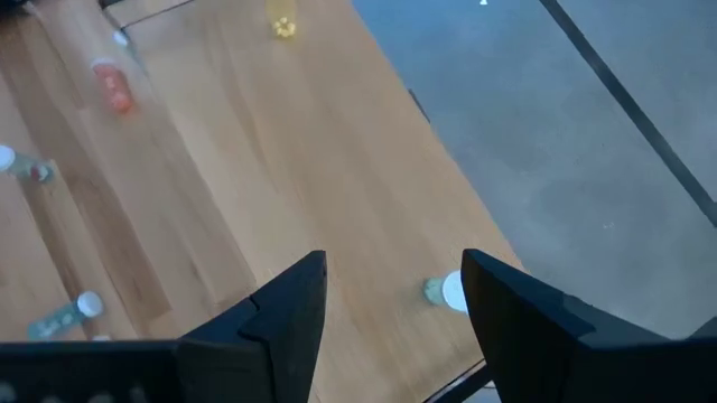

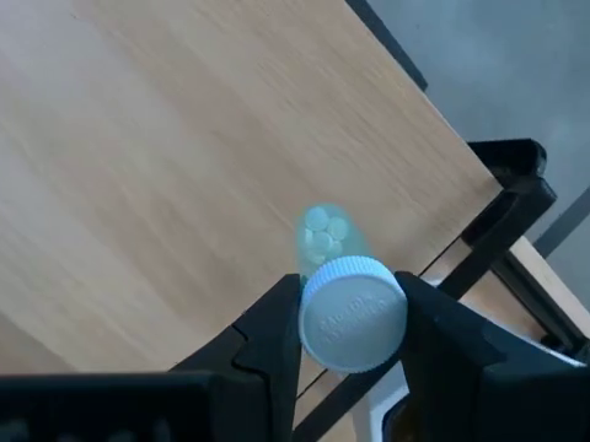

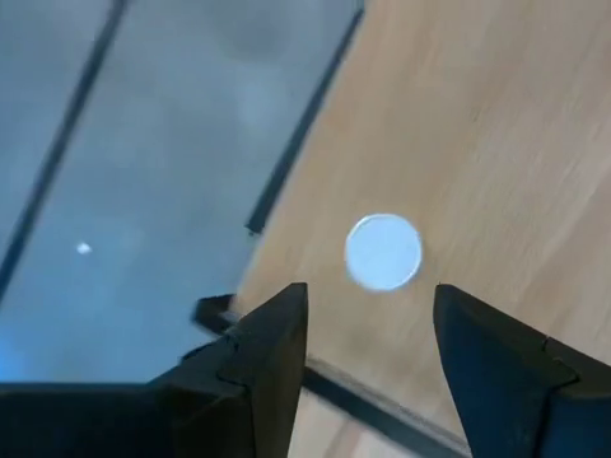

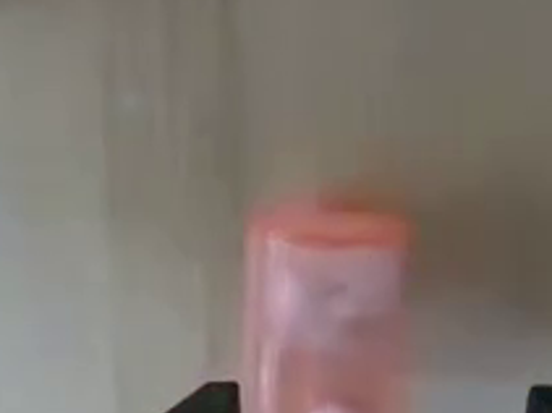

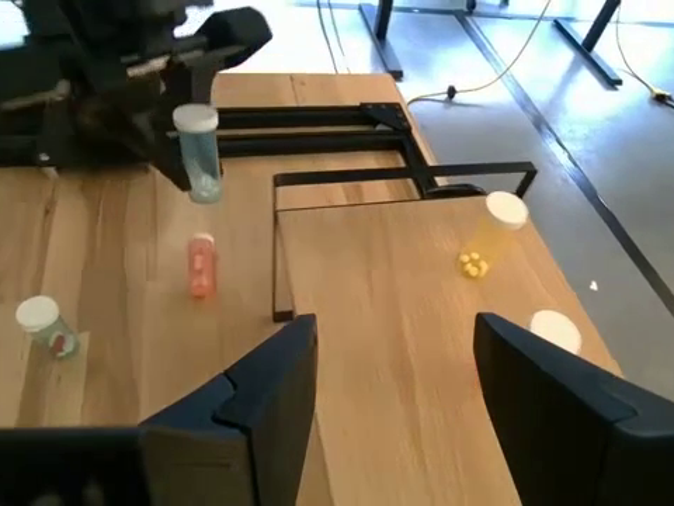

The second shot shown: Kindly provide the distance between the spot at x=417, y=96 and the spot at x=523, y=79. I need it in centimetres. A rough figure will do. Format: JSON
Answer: {"estimate_cm": 122}
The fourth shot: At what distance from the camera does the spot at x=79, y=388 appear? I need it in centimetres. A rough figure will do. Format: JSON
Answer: {"estimate_cm": 15}
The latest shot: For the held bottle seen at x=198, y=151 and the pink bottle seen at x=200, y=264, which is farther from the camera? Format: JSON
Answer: {"estimate": "pink bottle"}
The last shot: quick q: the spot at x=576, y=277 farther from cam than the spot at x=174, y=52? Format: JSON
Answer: {"estimate": true}
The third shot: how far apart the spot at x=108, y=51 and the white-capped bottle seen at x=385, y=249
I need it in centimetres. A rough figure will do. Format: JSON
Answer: {"estimate_cm": 157}
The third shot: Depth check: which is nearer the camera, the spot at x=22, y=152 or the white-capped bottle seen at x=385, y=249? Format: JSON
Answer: {"estimate": "white-capped bottle seen at x=385, y=249"}
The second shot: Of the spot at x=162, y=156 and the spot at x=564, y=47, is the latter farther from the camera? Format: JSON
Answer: {"estimate": true}
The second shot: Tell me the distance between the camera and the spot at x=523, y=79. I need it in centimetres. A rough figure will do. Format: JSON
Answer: {"estimate_cm": 116}
